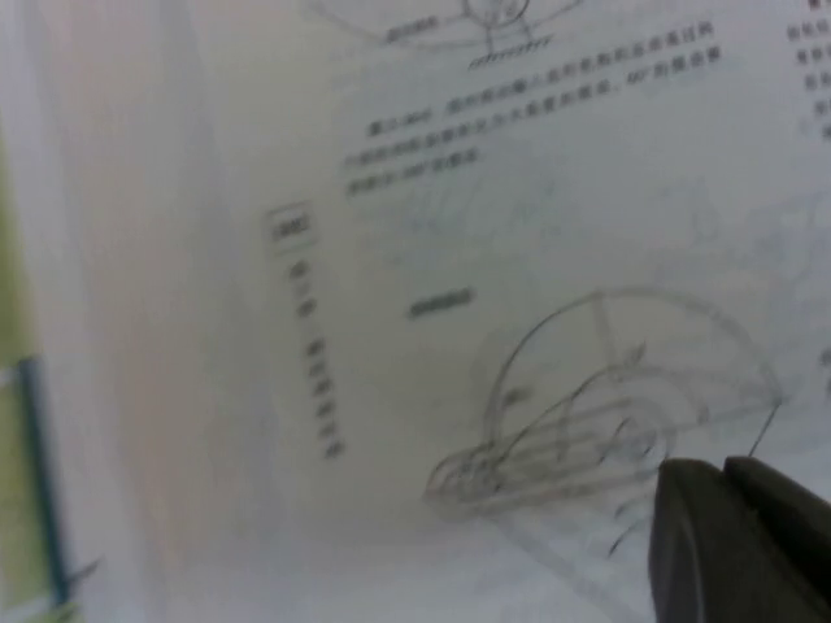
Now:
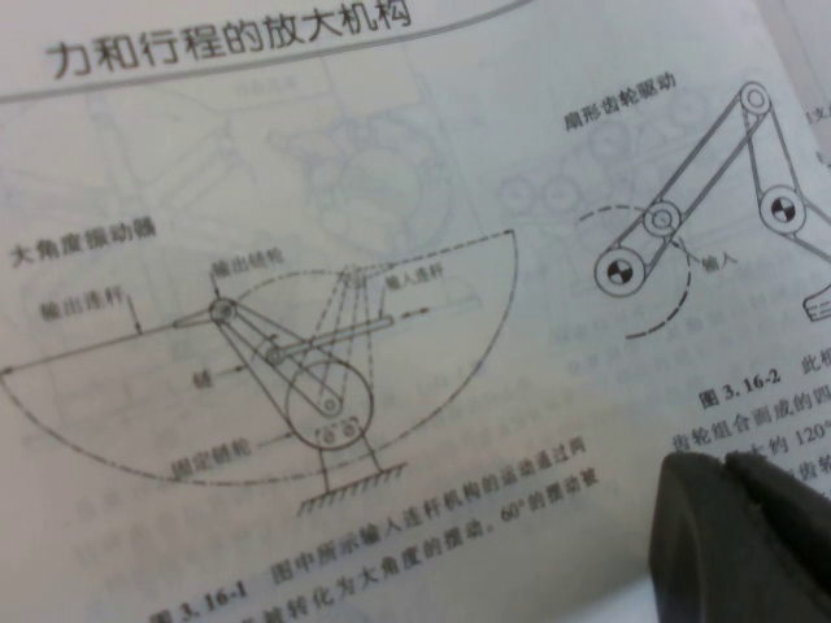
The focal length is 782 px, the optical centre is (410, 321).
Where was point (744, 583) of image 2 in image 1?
on the gripper
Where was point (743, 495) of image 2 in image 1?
on the gripper
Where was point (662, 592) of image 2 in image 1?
on the gripper
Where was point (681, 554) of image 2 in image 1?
on the gripper
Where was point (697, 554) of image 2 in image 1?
on the gripper
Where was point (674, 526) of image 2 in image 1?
on the gripper
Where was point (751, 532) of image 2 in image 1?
on the gripper
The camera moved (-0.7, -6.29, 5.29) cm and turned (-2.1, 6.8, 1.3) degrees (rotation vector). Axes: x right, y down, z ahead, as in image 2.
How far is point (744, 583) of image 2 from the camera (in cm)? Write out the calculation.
In image 1: it moves with the camera, so can't triangulate
Depth by eye ≈ 7.9 cm
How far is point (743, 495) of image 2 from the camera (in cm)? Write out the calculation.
In image 1: it moves with the camera, so can't triangulate
Depth by eye ≈ 9.8 cm
